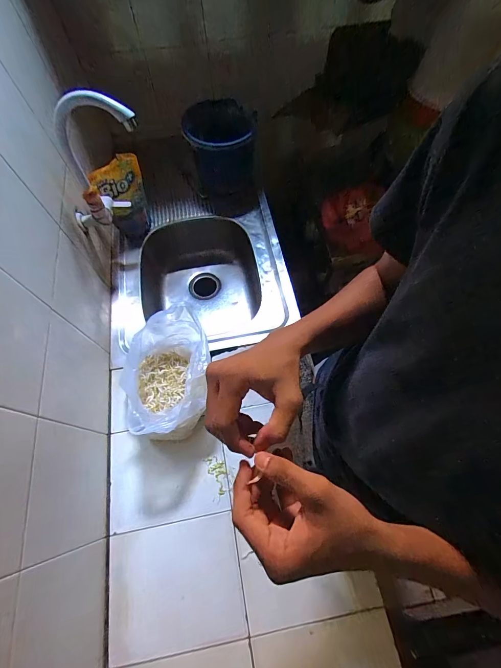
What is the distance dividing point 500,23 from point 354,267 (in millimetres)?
733

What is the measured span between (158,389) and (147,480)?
192 mm

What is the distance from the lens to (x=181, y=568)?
1.946 feet

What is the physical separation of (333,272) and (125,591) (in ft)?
3.433

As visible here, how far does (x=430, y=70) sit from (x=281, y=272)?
0.765 m

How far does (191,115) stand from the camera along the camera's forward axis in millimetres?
912

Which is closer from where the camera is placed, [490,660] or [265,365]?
[265,365]

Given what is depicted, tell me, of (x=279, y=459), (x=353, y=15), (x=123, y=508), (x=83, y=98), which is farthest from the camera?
(x=353, y=15)

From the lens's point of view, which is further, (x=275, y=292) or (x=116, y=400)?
(x=275, y=292)

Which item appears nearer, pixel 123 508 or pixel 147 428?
pixel 147 428

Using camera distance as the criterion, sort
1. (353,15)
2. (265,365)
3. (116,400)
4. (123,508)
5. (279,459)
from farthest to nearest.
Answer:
1. (353,15)
2. (116,400)
3. (123,508)
4. (265,365)
5. (279,459)

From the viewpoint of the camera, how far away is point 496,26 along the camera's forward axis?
0.834m

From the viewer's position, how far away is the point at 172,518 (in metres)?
0.626

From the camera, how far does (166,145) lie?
1.136 m

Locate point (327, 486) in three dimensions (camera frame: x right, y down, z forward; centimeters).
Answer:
(6.4, 12.6, 25.3)

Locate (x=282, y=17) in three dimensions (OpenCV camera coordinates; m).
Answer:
(0.085, -0.828, 0.797)

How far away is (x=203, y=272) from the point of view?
110.9 centimetres

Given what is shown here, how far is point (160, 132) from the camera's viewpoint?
1150 mm

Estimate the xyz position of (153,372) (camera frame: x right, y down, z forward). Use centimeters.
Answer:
(-22.9, 9.1, 71.7)

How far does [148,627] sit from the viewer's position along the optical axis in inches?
21.81

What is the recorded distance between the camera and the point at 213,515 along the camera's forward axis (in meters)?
0.629

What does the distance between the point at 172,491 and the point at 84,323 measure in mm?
420

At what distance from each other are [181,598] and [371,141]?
1.393 metres
